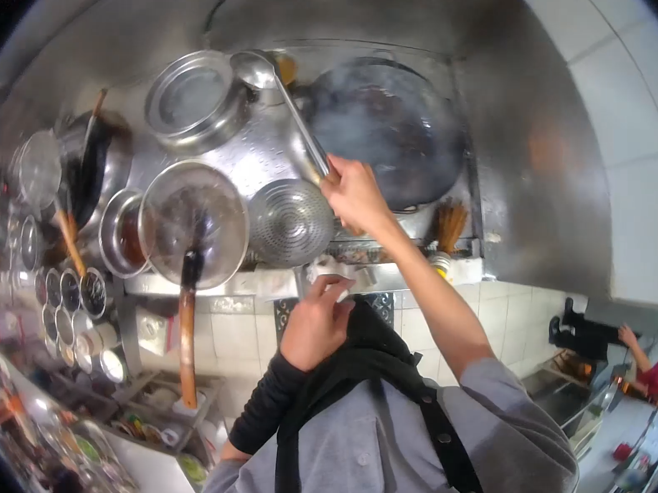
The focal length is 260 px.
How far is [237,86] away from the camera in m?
0.646

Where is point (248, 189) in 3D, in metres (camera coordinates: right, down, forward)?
(-0.257, -0.182, 0.779)

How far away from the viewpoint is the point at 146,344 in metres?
1.144

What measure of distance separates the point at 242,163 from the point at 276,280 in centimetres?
39.1

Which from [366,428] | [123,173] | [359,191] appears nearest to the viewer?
[366,428]

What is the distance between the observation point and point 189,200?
1.812ft

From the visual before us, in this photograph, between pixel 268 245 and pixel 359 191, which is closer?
pixel 359 191

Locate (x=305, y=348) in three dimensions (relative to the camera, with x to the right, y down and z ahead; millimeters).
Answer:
(-31, 135, 321)

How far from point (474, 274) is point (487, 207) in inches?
9.35

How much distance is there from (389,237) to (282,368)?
0.778 feet

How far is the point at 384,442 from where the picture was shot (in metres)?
0.188

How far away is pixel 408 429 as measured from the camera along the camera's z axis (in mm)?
203

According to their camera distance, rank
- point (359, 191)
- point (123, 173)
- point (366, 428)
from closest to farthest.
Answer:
point (366, 428)
point (359, 191)
point (123, 173)

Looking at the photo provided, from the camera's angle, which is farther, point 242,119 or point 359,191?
point 242,119

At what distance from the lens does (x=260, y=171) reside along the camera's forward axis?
77.8 centimetres

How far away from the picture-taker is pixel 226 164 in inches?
30.16

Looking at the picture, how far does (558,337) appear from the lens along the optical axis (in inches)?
62.88

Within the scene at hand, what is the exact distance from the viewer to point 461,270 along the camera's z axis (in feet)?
2.422

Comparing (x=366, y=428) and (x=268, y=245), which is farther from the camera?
(x=268, y=245)

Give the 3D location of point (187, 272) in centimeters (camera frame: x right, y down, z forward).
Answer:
(-33.4, 6.0, 53.7)

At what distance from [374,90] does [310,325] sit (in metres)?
0.687

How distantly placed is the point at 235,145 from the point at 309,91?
305mm

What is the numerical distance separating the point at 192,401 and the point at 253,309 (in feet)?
3.257
